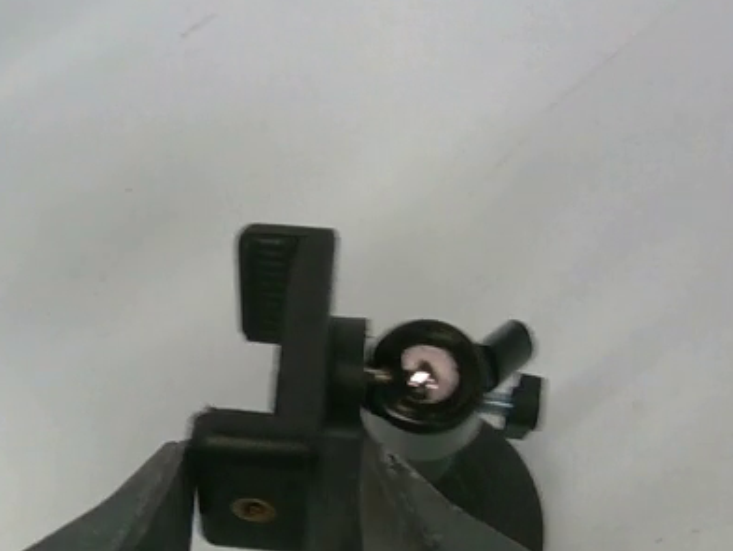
In the camera's view, should the gripper head left or right to get from the bracket near (252,508) to the ball joint near (424,378)?
Answer: right
If the ball joint near (424,378) were stacked directly on top of the bracket near (252,508), which way would the ball joint near (424,378) have to shift sideways in the image: left or right?
Answer: left
If the items were listed from top to bottom as they appear in the image, would the bracket near (252,508) come after the ball joint near (424,378)?
Answer: yes
Scrolling through this picture from its lower end, which of the ball joint near (424,378) or the bracket near (252,508) do you come across first?
Answer: the bracket
